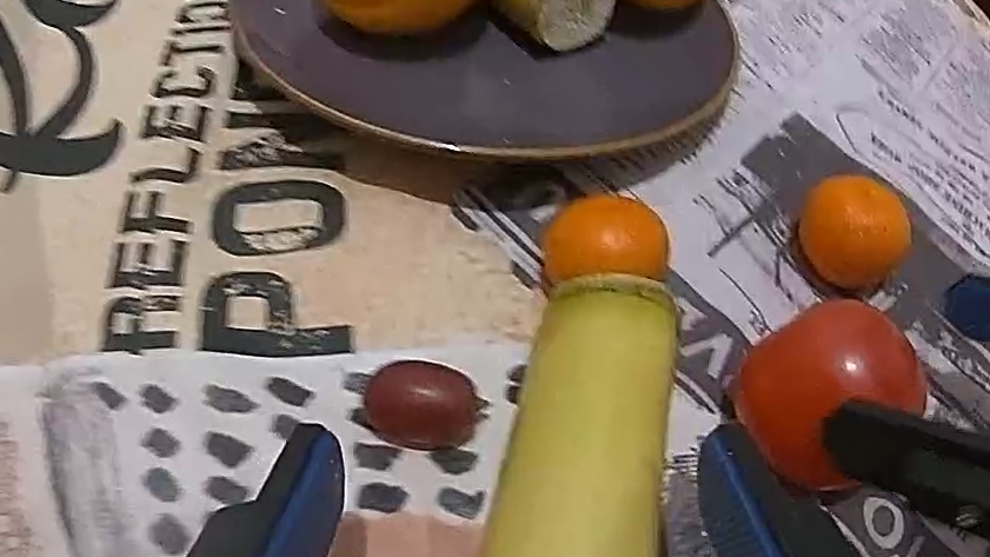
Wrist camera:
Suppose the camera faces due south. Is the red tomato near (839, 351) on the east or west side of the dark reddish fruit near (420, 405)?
West
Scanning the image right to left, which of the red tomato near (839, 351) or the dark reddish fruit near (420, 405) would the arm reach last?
The dark reddish fruit
